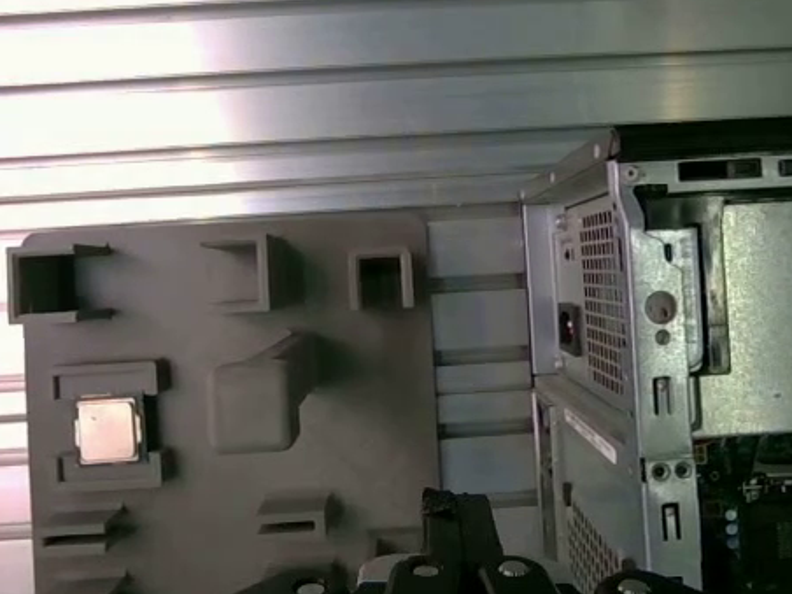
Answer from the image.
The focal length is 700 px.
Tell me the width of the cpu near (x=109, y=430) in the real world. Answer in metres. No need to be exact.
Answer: Somewhere near 0.04 metres.
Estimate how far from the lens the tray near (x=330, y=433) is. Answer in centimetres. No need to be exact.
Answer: Roughly 37 centimetres from the viewpoint.
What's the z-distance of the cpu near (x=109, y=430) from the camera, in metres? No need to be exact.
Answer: I'd estimate 0.36 metres.
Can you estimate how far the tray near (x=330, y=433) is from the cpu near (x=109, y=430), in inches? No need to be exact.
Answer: approx 4 inches
